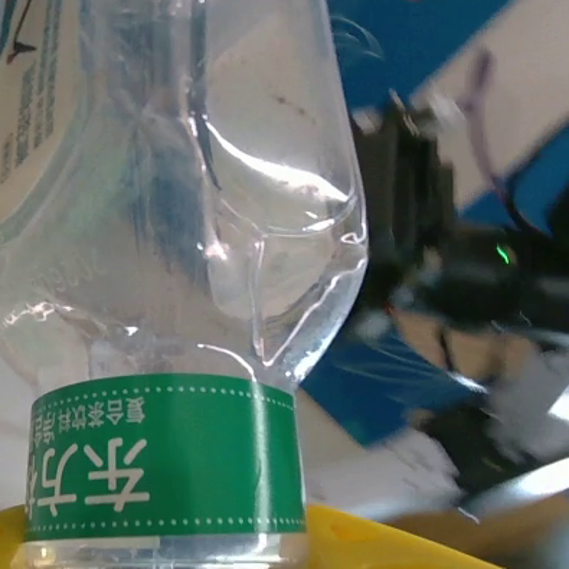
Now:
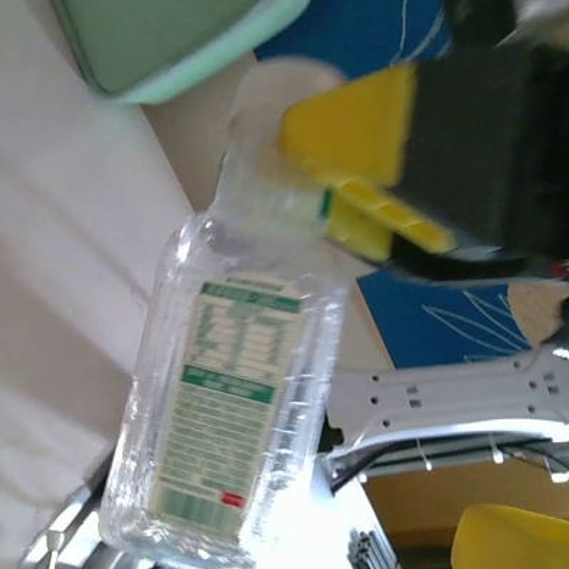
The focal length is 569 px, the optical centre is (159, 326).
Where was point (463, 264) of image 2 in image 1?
moved
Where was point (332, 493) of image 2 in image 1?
hidden
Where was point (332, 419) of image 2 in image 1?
hidden
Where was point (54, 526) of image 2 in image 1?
out of view
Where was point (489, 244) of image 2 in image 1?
moved
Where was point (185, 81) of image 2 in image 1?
hidden
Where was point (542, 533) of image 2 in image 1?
on the gripper
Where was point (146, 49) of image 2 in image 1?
hidden
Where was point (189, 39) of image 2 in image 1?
hidden
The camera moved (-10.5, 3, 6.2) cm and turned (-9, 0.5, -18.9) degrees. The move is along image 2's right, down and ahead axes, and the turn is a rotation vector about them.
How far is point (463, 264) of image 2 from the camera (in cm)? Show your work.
In image 1: it moved, so can't triangulate
Estimated depth: about 20.3 cm
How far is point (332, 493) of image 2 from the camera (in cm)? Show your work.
In image 1: hidden, so can't triangulate
Estimated depth: about 75.9 cm
